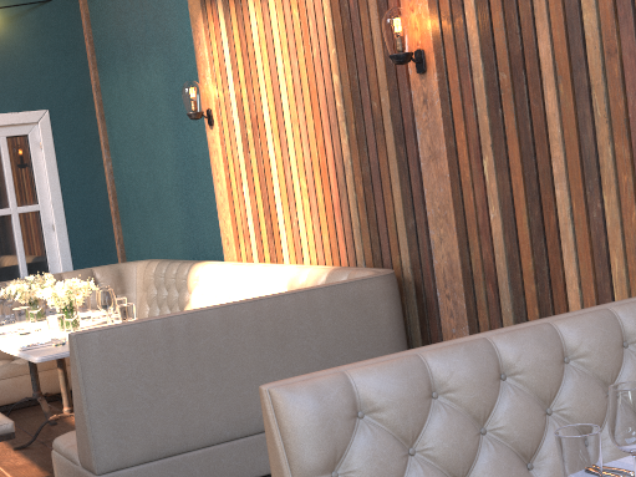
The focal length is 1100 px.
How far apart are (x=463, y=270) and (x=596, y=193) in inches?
41.4

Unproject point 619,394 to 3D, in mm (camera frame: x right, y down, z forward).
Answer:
(576, 298, 2063)

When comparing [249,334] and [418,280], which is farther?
[418,280]

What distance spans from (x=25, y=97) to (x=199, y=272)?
119 inches

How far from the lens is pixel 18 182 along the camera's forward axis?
32.3 feet

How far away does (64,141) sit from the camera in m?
9.95

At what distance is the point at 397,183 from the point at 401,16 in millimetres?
879

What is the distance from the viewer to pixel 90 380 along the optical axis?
472 centimetres

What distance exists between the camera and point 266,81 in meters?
6.75

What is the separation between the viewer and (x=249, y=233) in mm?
7369

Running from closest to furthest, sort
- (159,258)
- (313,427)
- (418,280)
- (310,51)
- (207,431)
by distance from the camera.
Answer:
(313,427) → (207,431) → (418,280) → (310,51) → (159,258)

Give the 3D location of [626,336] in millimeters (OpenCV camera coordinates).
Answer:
(970, 309, 3392)

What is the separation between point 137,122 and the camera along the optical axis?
9.26 m

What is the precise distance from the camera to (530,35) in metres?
4.44

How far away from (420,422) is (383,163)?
110 inches

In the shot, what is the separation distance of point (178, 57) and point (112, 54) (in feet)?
5.15

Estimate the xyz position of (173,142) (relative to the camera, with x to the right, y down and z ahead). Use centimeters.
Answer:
(-109, -73, 856)

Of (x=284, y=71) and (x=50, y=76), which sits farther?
(x=50, y=76)

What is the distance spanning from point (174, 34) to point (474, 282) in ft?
13.0

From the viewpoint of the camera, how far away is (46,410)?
7.34 m

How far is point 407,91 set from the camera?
210 inches

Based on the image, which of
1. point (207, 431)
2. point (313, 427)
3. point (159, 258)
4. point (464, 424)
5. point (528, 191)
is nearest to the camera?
point (313, 427)

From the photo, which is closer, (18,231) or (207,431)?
(207,431)
